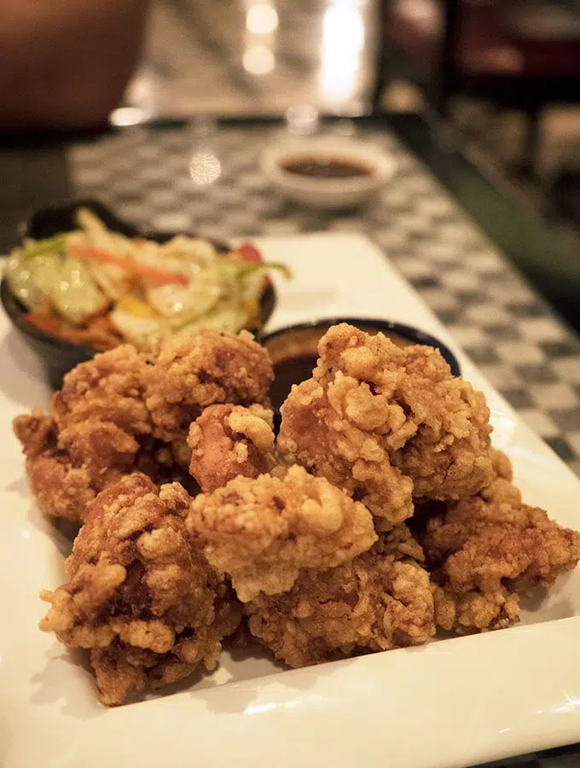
Query: distance the white sauce bowl at pixel (x=327, y=185) and the dark bowl rim at pixel (x=379, y=324)
No need to be exact.
Result: about 197 millimeters
Query: distance the sliced carrot strip at pixel (x=131, y=266) and the black ceramic bowl at pixel (x=305, y=345)
No need to be exact.
Result: about 92 millimeters
Query: Report the longest visible dimension of the white sauce bowl at pixel (x=327, y=185). No need to be exact.
Result: about 71 millimeters
Query: How long is the sliced carrot strip at pixel (x=131, y=266), as best you can tell? No need to be exact.
Result: about 52 millimeters
Query: what length is the dark bowl rim at pixel (x=379, y=324)
No need to be exact.
Result: about 74 millimeters
Query: What's the distance to the black ceramic bowl at pixel (x=305, y=345) from the camera position? No need to be exact.
Result: about 434 millimeters
